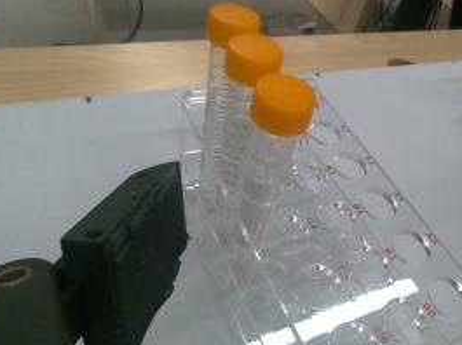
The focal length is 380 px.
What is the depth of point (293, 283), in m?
0.136
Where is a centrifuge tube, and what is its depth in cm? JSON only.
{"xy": [285, 98], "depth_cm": 12.1}
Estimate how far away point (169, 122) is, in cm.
27.5
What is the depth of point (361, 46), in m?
0.474
